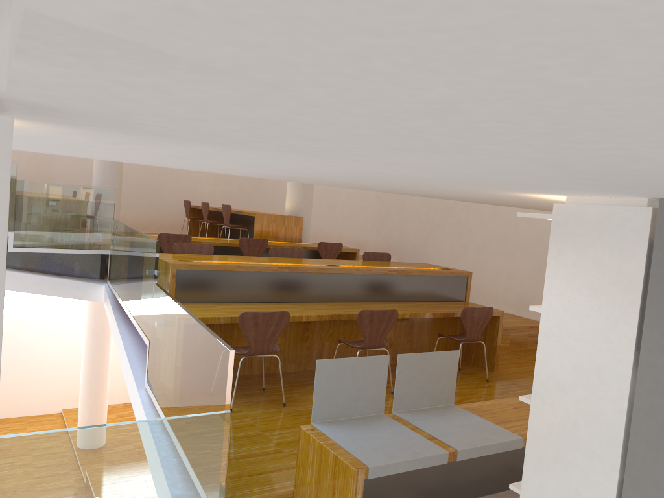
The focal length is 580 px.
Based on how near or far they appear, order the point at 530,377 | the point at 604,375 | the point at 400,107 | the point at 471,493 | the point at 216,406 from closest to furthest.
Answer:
the point at 400,107 → the point at 604,375 → the point at 216,406 → the point at 471,493 → the point at 530,377

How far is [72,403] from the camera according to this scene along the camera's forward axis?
1061 centimetres

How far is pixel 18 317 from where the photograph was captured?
10.0 metres

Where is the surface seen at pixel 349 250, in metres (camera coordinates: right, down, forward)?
(0.25, 0.02, 8.09)

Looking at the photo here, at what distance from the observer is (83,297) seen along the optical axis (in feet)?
23.0

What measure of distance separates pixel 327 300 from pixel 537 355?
3.26 m

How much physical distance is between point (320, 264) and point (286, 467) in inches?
96.5

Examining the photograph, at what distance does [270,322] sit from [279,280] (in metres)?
0.94

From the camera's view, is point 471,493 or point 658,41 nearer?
point 658,41

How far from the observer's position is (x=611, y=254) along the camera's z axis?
1790 millimetres

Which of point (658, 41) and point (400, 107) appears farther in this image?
point (400, 107)

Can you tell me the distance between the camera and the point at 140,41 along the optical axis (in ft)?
1.51

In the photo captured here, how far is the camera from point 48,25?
0.44 meters

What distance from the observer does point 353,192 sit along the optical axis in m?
10.7

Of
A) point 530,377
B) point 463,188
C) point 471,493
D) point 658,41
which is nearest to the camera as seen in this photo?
point 658,41

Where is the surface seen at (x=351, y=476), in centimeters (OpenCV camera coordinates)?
(8, 98, 249)

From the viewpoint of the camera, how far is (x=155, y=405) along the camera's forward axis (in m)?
4.04

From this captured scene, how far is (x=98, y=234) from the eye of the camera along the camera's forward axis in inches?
278

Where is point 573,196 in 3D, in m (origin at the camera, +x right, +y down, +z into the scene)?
(0.82, -0.18, 1.94)

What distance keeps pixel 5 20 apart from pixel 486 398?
459 centimetres

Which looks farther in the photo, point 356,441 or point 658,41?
point 356,441

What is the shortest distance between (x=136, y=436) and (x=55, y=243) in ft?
16.8

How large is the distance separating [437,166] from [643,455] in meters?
1.10
